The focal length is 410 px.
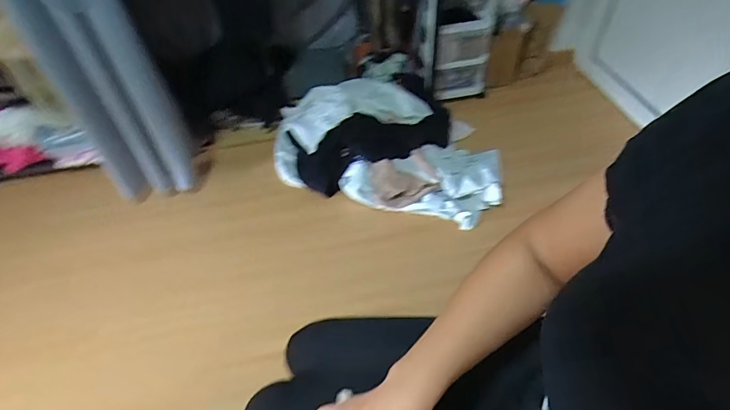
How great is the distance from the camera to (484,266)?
0.435 m

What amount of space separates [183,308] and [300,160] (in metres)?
0.629

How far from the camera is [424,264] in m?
1.187

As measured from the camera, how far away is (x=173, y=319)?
1159mm

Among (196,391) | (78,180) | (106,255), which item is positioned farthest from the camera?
(78,180)

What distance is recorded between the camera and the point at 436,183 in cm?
132.9

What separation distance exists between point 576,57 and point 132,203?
1.831 meters

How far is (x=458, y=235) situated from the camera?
1.262 metres

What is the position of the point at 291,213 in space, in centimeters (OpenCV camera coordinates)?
(-25.2, 3.1, 140.6)

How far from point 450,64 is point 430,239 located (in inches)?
26.35

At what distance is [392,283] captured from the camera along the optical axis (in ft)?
3.813

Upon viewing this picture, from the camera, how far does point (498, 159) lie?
134.1cm

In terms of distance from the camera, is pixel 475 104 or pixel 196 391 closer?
pixel 196 391

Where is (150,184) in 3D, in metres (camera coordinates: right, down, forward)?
(-0.764, -0.072, 1.449)

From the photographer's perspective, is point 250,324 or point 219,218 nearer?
point 250,324

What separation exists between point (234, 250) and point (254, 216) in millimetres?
149

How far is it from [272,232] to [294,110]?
0.492m

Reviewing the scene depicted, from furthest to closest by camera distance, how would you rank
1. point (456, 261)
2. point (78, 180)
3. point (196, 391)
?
point (78, 180)
point (456, 261)
point (196, 391)

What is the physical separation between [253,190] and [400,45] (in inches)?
32.63

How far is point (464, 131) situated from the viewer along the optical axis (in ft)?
5.217

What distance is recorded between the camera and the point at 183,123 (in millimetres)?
1467

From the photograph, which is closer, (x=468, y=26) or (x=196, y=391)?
(x=196, y=391)

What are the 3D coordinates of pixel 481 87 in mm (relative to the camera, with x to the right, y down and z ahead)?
(461, -468, 1616)
